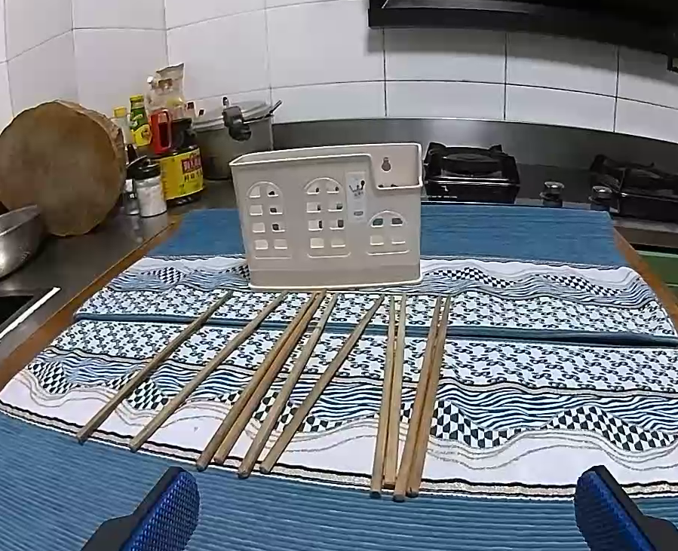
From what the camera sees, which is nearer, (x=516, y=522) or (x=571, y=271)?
(x=516, y=522)

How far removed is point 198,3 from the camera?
1186mm

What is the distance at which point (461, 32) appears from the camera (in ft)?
3.63

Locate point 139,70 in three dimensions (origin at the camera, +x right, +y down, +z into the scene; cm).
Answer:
(-56.3, -58.7, 113.0)

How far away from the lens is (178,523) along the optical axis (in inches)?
3.60

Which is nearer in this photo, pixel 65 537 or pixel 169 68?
pixel 65 537

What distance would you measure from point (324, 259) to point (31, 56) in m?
1.02

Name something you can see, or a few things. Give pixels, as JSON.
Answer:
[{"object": "gas hob", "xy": [558, 179]}]

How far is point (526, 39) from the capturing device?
1078 mm

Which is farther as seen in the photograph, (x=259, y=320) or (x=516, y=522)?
(x=259, y=320)

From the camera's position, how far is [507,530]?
0.22 meters

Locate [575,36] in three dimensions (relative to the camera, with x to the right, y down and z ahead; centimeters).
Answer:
(59.4, -65.8, 99.8)

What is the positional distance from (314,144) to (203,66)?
43.3 centimetres

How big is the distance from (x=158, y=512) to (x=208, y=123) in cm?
114.1

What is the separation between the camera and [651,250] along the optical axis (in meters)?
0.73

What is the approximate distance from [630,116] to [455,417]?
48.21 inches

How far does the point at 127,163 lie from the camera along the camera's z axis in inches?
35.66

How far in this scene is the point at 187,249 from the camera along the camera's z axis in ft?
2.16
